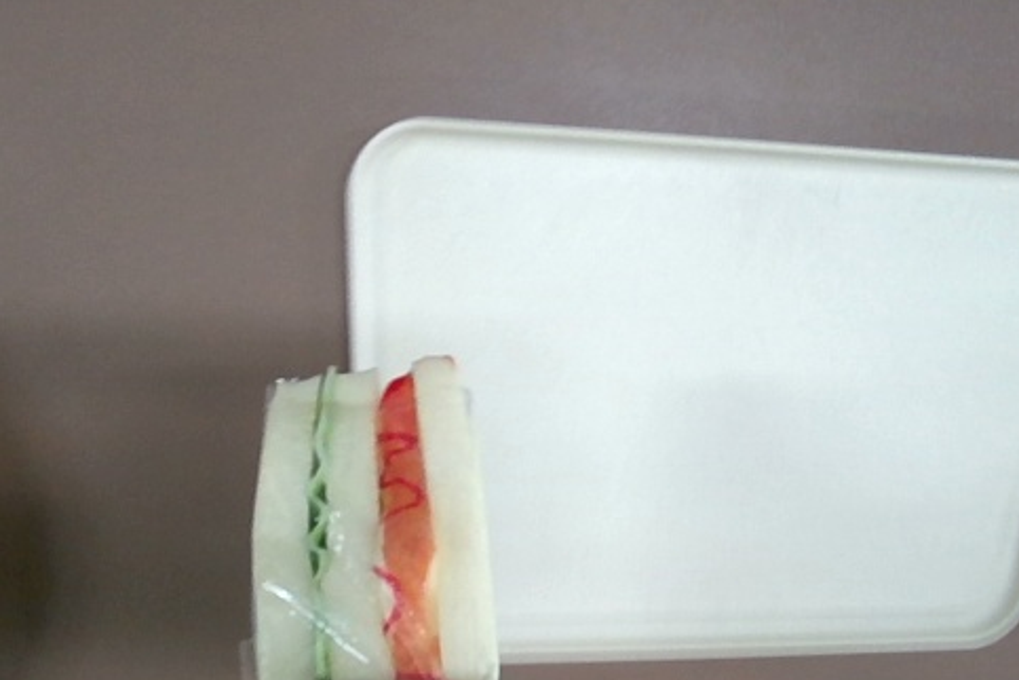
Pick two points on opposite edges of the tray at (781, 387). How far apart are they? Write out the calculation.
Physical span: about 27.2 cm
Opposite edges: (698, 656), (735, 143)
Span in pixels = sqrt((735 - 698)^2 + (656 - 143)^2) = 514 px
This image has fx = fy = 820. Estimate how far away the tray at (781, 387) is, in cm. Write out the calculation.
Depth = focal length * physical span / span in pixels = 820 * 27.2 / 514 = 43.4 cm
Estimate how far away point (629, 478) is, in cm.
42.9
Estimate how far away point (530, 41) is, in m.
0.366
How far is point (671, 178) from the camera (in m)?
0.390
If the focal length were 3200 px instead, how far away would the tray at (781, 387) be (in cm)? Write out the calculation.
Depth = focal length * physical span / span in pixels = 3200 * 27.2 / 514 = 169.3 cm
